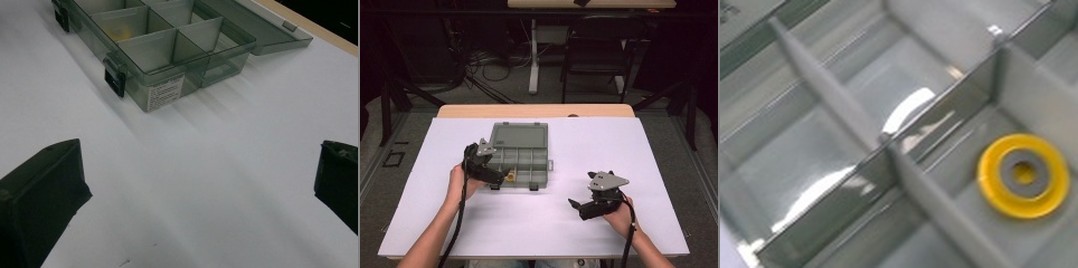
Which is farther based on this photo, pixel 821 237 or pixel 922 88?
pixel 922 88

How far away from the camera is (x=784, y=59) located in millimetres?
195

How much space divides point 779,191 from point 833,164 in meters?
0.022

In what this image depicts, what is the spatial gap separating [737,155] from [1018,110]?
0.109 metres

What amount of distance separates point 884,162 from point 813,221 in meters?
0.027

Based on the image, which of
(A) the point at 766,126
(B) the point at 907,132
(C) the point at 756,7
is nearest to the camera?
(B) the point at 907,132

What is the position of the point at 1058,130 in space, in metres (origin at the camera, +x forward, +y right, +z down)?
(0.153, 0.053, -0.001)

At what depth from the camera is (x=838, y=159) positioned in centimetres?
17.5

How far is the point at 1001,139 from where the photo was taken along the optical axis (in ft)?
0.543

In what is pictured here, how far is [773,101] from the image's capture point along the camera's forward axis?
0.187 meters

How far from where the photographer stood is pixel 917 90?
18.3 cm

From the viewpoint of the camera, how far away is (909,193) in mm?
162

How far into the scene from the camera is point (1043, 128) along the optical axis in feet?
0.529

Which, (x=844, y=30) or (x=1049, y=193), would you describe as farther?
(x=844, y=30)

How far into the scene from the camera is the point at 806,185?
172 millimetres

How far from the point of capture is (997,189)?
158 mm

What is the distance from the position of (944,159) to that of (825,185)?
1.78 inches

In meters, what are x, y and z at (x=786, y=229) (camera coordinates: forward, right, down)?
(0.124, -0.030, 0.025)

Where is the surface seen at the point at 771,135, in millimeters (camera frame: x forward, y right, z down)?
(181, -51, 0)

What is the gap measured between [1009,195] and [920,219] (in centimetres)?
3.2

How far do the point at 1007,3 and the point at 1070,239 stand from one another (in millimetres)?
101

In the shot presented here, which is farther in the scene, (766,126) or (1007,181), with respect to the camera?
(766,126)

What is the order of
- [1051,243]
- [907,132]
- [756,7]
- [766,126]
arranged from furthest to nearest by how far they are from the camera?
1. [756,7]
2. [766,126]
3. [1051,243]
4. [907,132]
